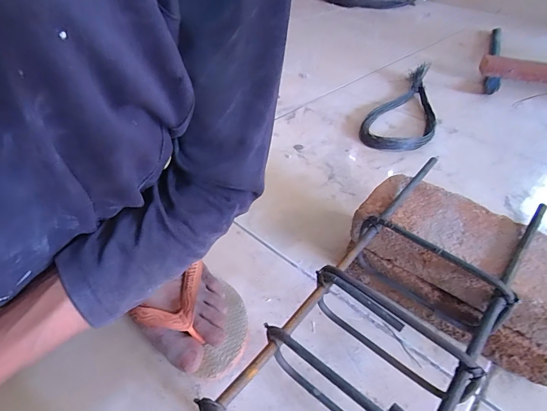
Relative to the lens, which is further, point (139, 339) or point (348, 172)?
point (348, 172)

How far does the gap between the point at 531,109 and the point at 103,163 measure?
97.1 centimetres

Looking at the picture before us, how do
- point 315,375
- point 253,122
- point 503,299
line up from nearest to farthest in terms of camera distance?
point 253,122
point 503,299
point 315,375

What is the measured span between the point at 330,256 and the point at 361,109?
0.443m

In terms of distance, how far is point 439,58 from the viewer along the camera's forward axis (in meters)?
1.109

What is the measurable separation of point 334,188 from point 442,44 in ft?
3.029

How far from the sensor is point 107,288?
235 mm

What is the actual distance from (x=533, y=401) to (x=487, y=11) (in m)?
1.369

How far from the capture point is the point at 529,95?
0.764 meters

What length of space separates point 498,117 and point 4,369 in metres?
0.948

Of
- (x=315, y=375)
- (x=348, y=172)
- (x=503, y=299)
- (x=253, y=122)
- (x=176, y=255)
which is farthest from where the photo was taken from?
(x=348, y=172)

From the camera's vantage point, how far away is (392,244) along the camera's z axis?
1.207 ft

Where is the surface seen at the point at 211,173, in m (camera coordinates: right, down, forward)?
(-0.044, -0.022, 0.248)

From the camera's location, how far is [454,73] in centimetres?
100.7

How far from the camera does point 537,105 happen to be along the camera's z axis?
0.824 m

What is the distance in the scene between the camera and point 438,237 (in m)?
0.350

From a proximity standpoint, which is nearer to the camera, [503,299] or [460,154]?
[503,299]

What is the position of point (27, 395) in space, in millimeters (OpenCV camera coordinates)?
(-217, 168, 306)

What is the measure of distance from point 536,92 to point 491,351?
67.9 centimetres

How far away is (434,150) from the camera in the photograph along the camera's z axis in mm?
655

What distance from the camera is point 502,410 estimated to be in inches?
12.80

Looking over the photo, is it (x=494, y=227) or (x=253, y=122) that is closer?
(x=253, y=122)

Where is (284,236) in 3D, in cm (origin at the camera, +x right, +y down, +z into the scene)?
(1.4, 4.2, 48.6)
